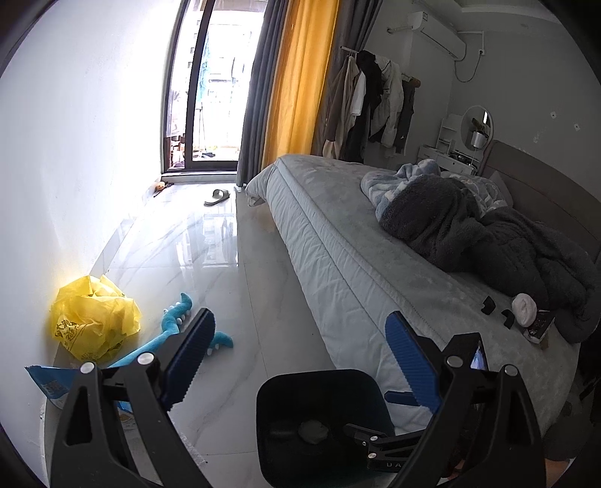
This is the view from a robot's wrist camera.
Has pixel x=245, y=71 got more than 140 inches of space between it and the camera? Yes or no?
no
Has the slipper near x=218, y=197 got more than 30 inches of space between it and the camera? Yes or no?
yes
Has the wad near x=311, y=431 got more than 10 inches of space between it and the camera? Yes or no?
yes
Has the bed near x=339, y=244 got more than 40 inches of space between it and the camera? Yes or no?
no
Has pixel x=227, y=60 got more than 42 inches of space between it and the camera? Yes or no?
yes
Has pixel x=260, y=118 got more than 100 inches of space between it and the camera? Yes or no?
no
